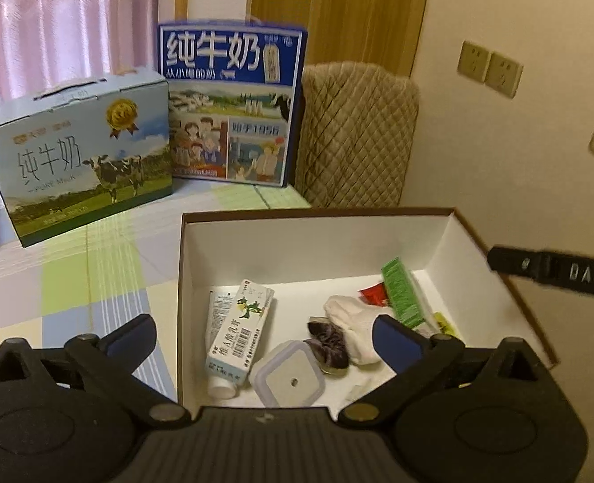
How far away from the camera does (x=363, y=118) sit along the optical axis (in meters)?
0.74

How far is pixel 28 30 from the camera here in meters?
0.74

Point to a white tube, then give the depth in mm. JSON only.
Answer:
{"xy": [221, 344], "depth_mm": 289}

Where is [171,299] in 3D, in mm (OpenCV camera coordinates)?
(-153, 72, 383)

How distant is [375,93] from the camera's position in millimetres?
717

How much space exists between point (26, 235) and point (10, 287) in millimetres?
88

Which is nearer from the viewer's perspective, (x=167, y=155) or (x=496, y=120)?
(x=167, y=155)

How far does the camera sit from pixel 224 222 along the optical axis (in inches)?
13.43

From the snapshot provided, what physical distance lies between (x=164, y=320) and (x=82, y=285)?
12.9 centimetres

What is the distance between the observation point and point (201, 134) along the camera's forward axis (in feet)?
1.70

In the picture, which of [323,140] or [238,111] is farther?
[323,140]

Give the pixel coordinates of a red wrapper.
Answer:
(374, 295)

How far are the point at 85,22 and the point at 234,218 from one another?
3.890ft

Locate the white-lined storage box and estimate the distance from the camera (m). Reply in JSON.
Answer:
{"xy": [319, 238], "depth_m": 0.387}

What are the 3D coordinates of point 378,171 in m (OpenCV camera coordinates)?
(0.219, -0.187, 0.860)

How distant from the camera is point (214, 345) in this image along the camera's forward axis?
0.28 m

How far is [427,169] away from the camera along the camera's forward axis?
2.895 feet

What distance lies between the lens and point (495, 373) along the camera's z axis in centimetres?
6.9

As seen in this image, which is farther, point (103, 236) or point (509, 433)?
point (103, 236)

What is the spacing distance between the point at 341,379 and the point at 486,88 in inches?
28.73
